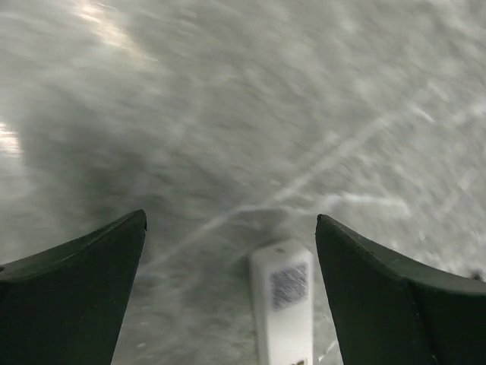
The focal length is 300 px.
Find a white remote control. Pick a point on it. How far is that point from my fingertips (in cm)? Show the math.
Where the fingertips would meet: pixel (230, 219), depth ≈ 14.9 cm
White remote control: pixel (282, 266), depth ≈ 17.5 cm
Forward = object depth - fingertip depth = 17.5 - 14.9 = 2.6 cm
Right of the fingertips ≈ 3.0 cm
Down from the fingertips ≈ 3.1 cm
Total distance = √(forward² + right² + down²) = √(2.6² + 3.0² + 3.1²) = 5.0 cm
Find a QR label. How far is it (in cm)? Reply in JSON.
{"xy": [289, 283], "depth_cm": 18.1}
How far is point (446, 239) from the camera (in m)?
0.282
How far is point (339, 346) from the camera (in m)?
0.110
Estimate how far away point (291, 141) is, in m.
0.179
